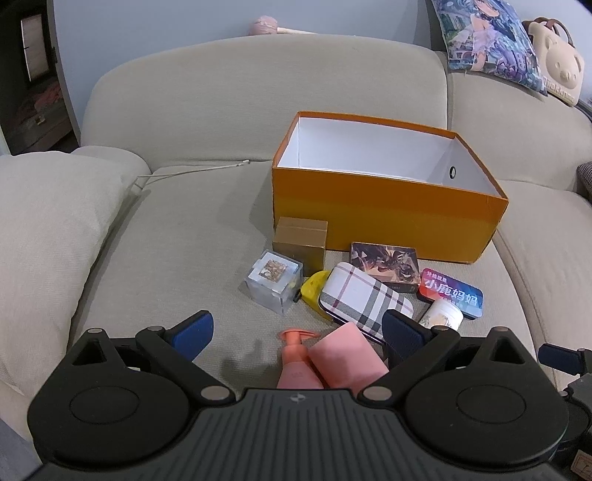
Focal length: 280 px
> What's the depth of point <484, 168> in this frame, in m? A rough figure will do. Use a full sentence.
The camera sees point <484, 168> at a depth of 0.33 m.
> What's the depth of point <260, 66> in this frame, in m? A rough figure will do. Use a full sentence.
The camera sees point <260, 66> at a depth of 0.51 m.
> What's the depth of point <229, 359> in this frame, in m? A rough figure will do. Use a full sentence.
The camera sees point <229, 359> at a depth of 0.28 m.
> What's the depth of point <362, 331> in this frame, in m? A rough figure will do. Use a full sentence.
The camera sees point <362, 331> at a depth of 0.28 m.
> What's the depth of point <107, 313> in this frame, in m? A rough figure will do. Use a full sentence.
The camera sees point <107, 313> at a depth of 0.32 m.
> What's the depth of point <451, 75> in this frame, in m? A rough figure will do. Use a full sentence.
The camera sees point <451, 75> at a depth of 0.50 m.
